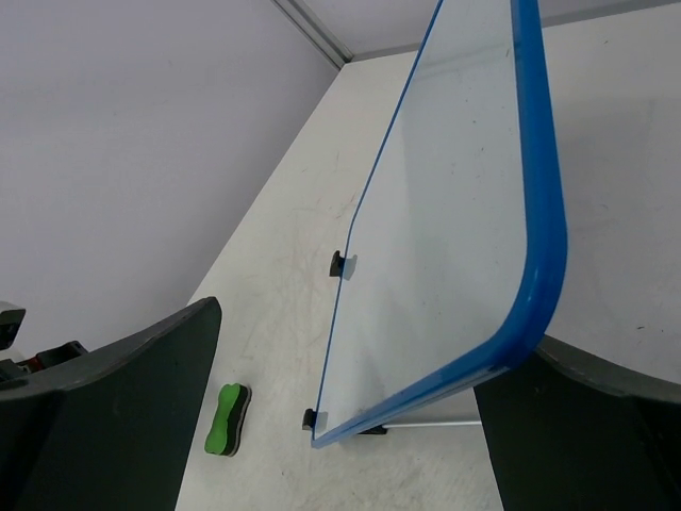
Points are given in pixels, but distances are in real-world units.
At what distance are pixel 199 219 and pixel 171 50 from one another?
268 mm

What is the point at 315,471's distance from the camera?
0.342 metres

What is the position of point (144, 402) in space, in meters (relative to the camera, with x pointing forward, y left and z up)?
(0.095, 0.046, -0.033)

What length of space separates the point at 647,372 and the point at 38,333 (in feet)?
2.562

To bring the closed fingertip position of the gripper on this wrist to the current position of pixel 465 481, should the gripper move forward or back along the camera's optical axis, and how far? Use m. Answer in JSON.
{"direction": "forward", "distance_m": 0.106}

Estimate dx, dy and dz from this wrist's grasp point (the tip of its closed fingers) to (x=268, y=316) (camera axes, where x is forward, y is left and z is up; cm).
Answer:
(35.6, 8.7, -5.0)

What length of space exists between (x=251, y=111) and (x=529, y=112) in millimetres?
693

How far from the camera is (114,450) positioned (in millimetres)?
83

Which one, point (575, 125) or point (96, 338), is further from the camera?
point (96, 338)

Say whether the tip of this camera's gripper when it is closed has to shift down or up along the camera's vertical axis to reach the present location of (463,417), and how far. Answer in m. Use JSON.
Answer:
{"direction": "down", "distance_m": 0.087}

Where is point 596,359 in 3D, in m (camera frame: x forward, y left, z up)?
(0.093, -0.058, -0.022)

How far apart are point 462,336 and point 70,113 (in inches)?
26.95

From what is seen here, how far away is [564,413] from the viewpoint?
0.271ft

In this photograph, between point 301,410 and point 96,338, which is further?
point 96,338

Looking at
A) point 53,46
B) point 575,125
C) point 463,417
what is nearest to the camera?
point 463,417

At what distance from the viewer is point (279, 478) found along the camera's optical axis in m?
0.367

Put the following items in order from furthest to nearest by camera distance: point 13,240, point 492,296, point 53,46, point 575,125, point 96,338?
point 96,338, point 13,240, point 53,46, point 575,125, point 492,296

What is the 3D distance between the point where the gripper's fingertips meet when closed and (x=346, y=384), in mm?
117

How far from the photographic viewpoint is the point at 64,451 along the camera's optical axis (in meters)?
0.069

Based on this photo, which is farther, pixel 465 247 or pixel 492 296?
pixel 465 247

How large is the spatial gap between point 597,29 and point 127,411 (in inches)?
17.52

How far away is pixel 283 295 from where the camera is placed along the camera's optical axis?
504 millimetres

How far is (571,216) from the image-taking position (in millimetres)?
290

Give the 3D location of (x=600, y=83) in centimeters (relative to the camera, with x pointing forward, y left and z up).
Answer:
(32.7, -20.6, 14.1)

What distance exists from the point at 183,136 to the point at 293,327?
404 millimetres

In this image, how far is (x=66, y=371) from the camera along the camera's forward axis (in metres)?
0.084

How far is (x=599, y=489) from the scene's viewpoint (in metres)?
0.072
